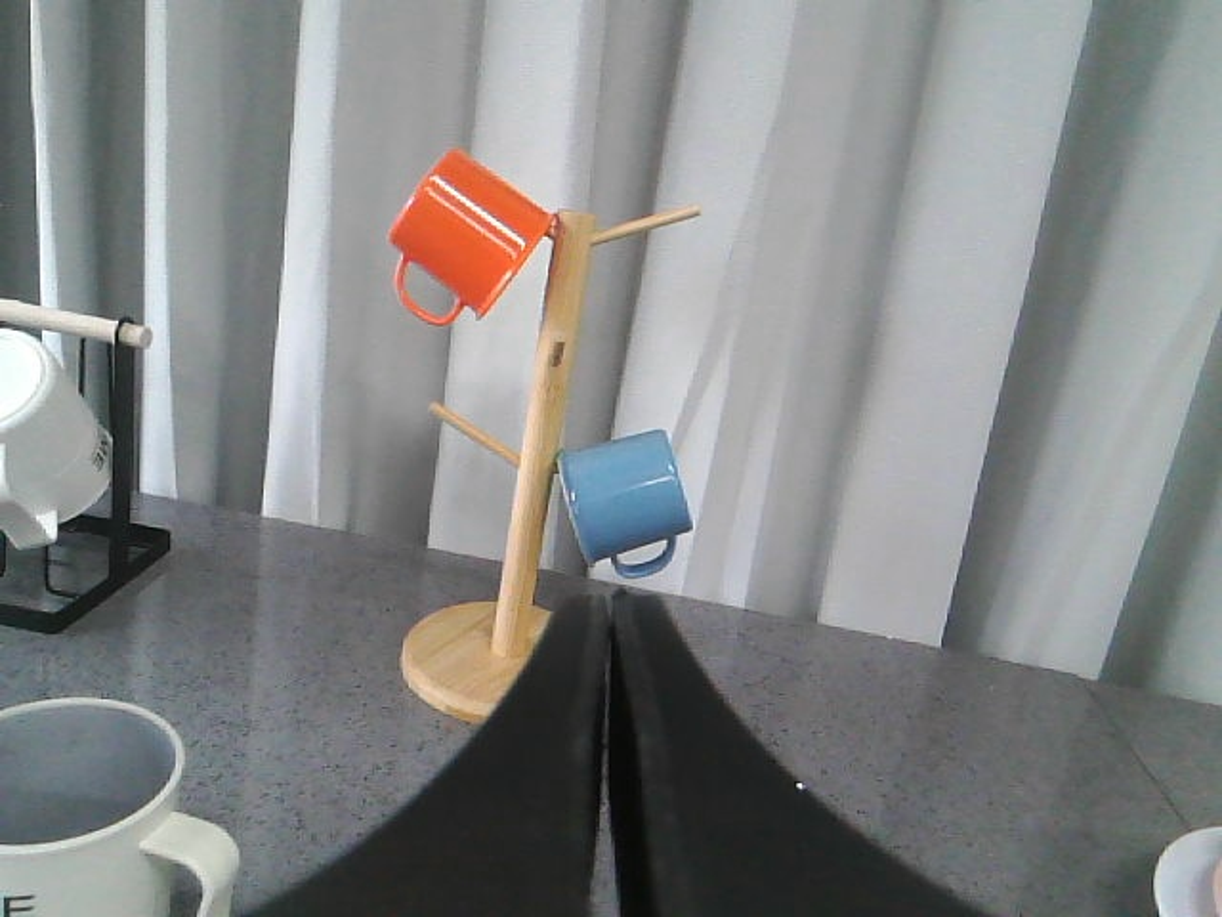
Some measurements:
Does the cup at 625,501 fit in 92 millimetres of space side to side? yes
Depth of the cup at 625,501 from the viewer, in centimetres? 54.7
